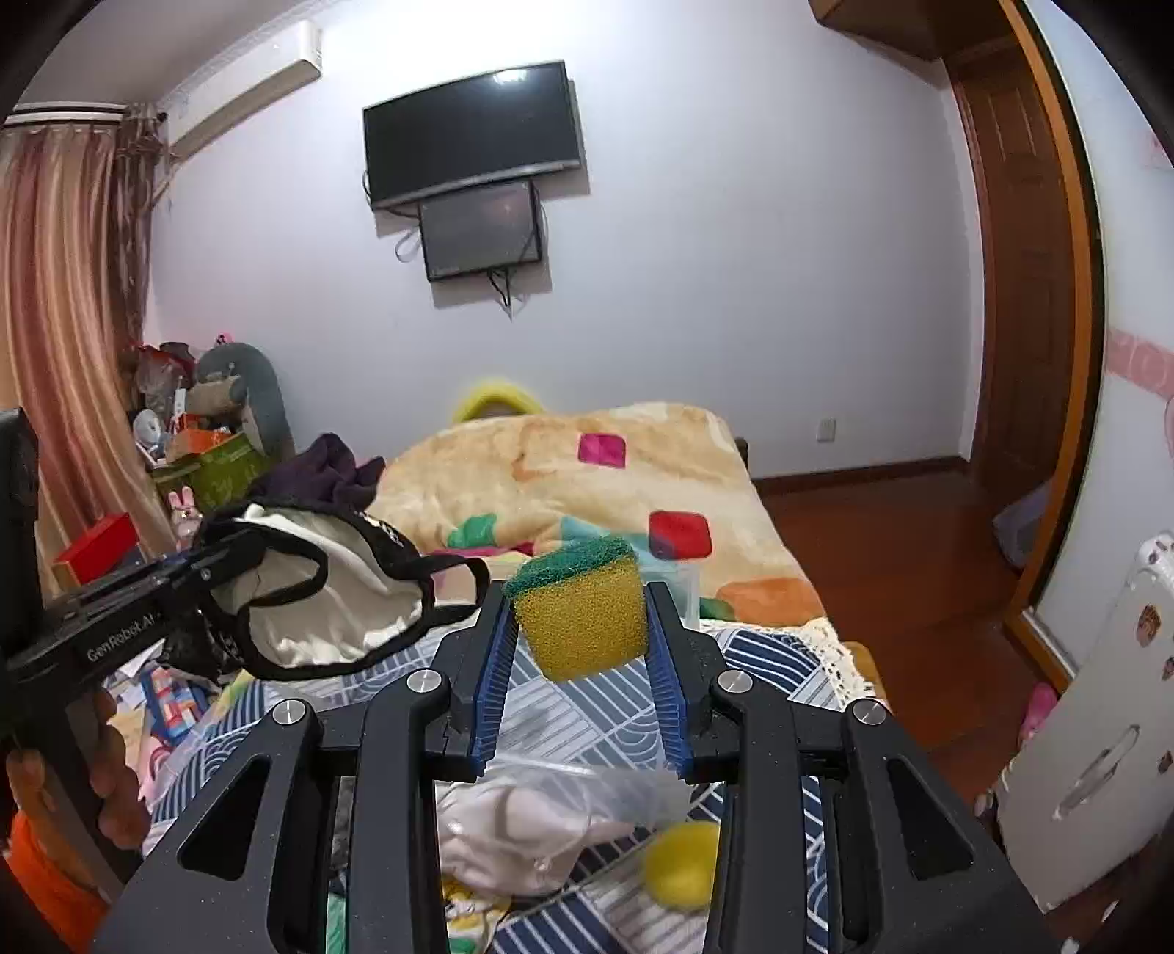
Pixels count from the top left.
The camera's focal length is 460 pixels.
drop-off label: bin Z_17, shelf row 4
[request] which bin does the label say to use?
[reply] the label says bin Z_17.
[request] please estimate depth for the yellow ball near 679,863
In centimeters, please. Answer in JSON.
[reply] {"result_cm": 14.8}
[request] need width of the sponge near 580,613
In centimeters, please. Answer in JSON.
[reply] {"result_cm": 3.1}
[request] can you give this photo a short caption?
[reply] gripper holding a sponge over a bed
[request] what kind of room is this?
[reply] a cluttered bedroom
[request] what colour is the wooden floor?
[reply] the floor is a reddish brown.
